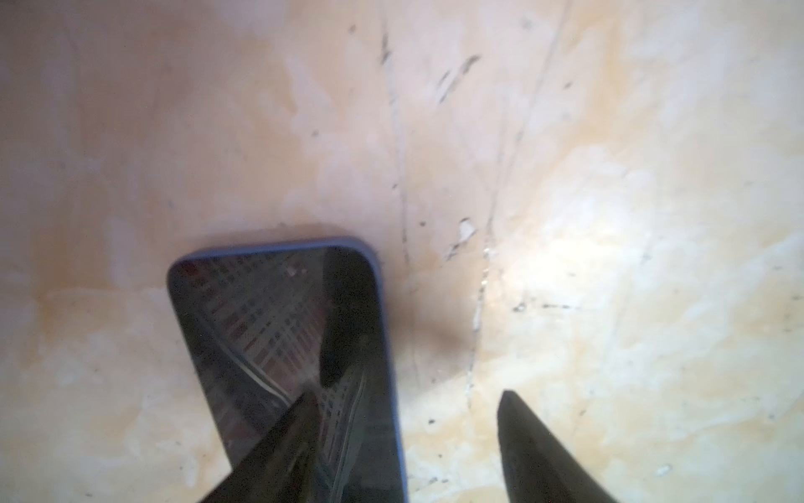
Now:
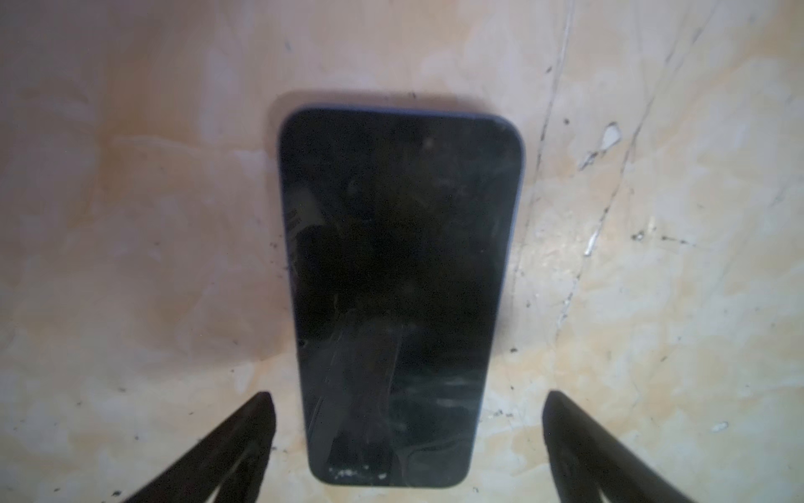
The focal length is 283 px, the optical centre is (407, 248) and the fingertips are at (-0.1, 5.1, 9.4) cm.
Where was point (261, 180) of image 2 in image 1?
[171, 309]
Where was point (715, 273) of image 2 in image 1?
[606, 330]
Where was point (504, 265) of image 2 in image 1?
[390, 356]
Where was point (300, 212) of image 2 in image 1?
[198, 336]
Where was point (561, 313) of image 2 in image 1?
[467, 383]
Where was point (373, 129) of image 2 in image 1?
[244, 265]
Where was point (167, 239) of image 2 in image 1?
[103, 366]
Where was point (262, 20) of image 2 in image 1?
[146, 189]
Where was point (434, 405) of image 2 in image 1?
[358, 486]
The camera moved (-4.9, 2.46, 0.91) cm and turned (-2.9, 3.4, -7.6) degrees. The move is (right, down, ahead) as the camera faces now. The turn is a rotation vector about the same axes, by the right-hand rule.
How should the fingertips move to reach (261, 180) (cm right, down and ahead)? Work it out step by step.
Same point in image 1: (171, 309)
Lens distortion: small
Corrected for the turn = (171, 309) rotated by (2.9, -3.4, 7.6) degrees = (137, 263)
Parallax in x = 137 − 261 = -124 px
Pixels from centre = 137 − 407 = -270 px
Depth = (focal length × move right − pixels from centre × move ahead) / parallax = (283 × (-4.9) − (-270) × 0.91) / (-124) = (-1386.7 − (-245.7)) / (-124) = -1141 / (-124) = 9.2 cm
Right of the camera = (x − centre x) × depth / focal length = (261 − 407) × 9.2 / 283 = -4.7 cm
Down from the camera = (y − centre y) × depth / focal length = (180 − 248) × 9.2 / 283 = -2.2 cm
Offset = (right, down, depth) − fingertips = (-4.7, -2.2, 9.2) − (-0.1, 5.1, 9.4) = (-4.6, -7.3, -0.2) cm
Between the fingers? no
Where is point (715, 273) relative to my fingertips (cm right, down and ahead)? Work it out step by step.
Same point in image 1: (606, 330)
Lens distortion: small
Corrected for the turn = (606, 330) rotated by (2.9, -3.4, 7.6) degrees = (568, 335)
Parallax in x = 568 − 715 = -147 px
Pixels from centre = 568 − 407 = 161 px
Depth = (focal length × move right − pixels from centre × move ahead) / parallax = (283 × (-4.9) − 161 × 0.91) / (-147) = (-1386.7 − 146.51) / (-147) = -1533.21 / (-147) = 10.4 cm
Right of the camera = (x − centre x) × depth / focal length = (715 − 407) × 10.4 / 283 = 11.3 cm
Down from the camera = (y − centre y) × depth / focal length = (273 − 248) × 10.4 / 283 = 0.9 cm
Offset = (right, down, depth) − fingertips = (11.3, 0.9, 10.4) − (-0.1, 5.1, 9.4) = (11.4, -4.2, 1.0) cm
Between the fingers? no
